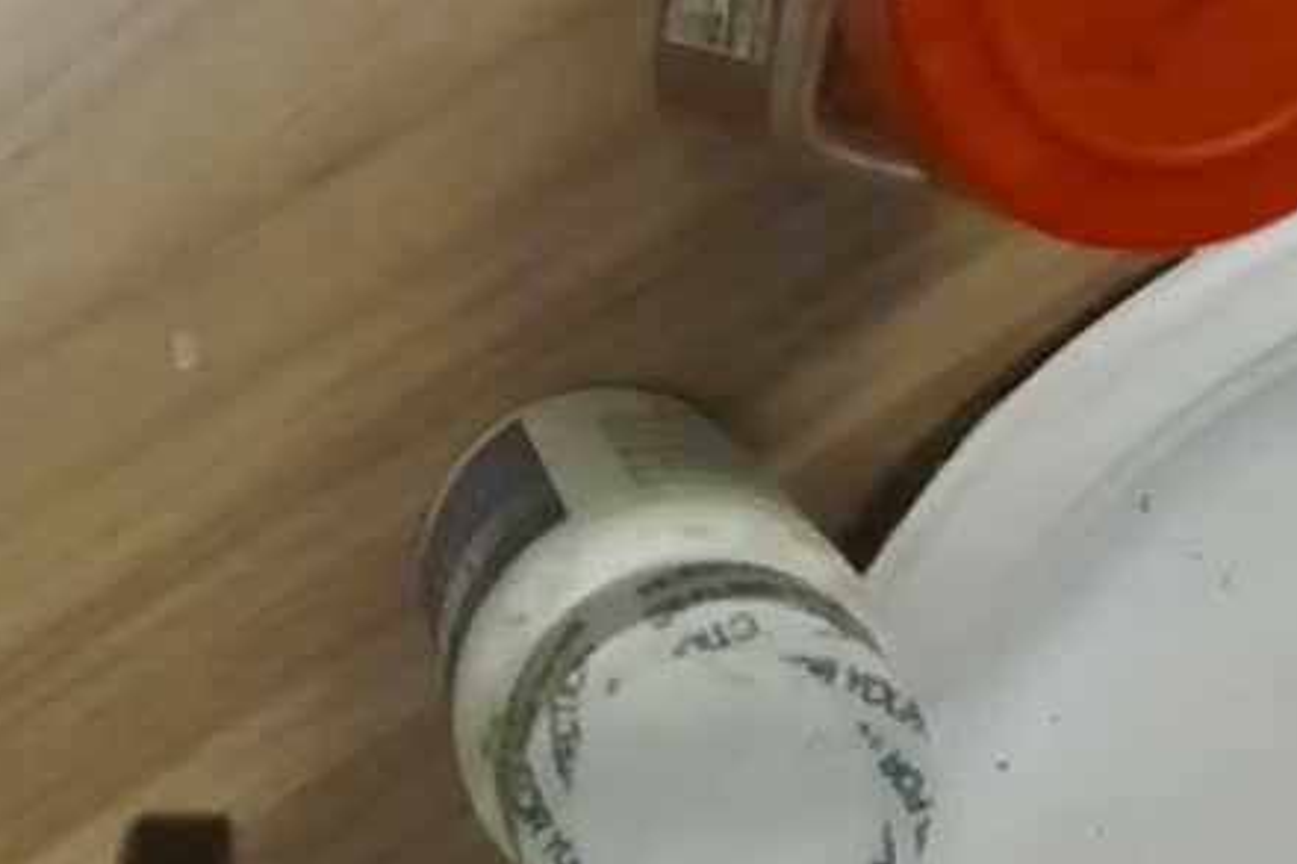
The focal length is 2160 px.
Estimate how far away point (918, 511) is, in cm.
26.0
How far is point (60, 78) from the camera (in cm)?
25.8
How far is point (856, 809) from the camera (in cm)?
19.9
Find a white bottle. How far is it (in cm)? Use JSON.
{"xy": [682, 706], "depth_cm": 19.5}
